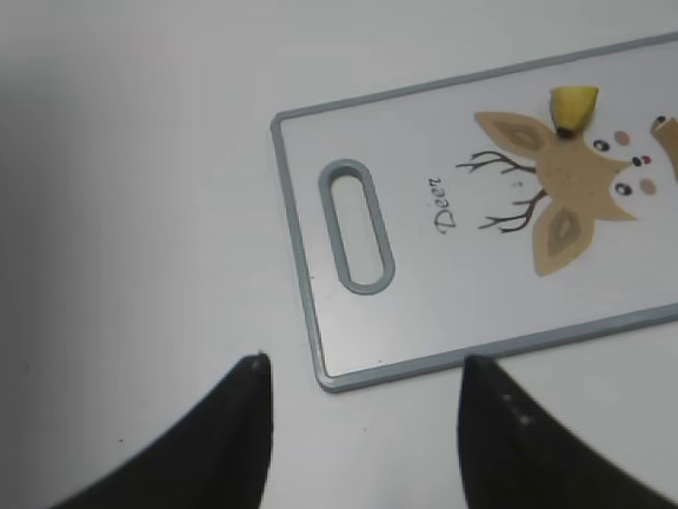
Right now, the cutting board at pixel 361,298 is 27 cm from the gripper tips.
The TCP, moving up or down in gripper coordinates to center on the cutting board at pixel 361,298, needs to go 10 cm down.
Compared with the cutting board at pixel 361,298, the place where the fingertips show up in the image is lower.
